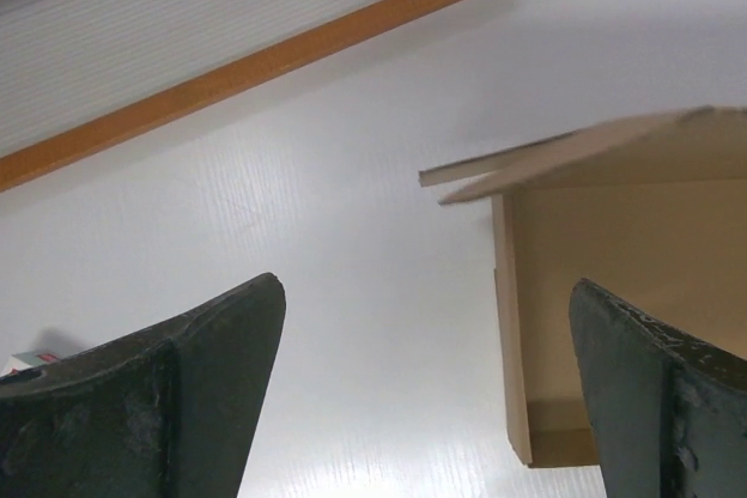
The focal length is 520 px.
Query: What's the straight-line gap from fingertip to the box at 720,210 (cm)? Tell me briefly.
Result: Around 31.8cm, I'd say.
